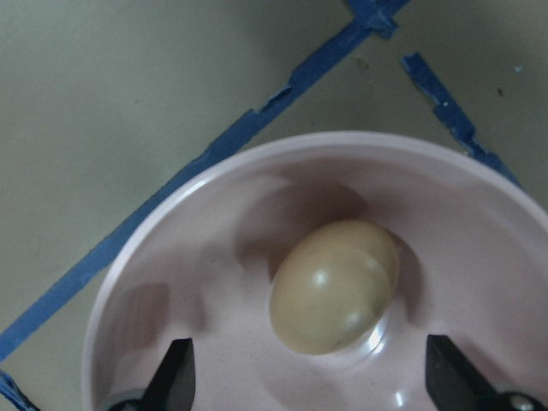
farther from lens, pixel (527, 157) or pixel (121, 310):
Pixel (527, 157).
depth of pixel (94, 74):
16.7cm.
pixel (434, 385) vs pixel (223, 391) farther:
Pixel (223, 391).
pixel (438, 101) depth from viewpoint:
16.8cm.
camera range to pixel (70, 72):
16.6cm.
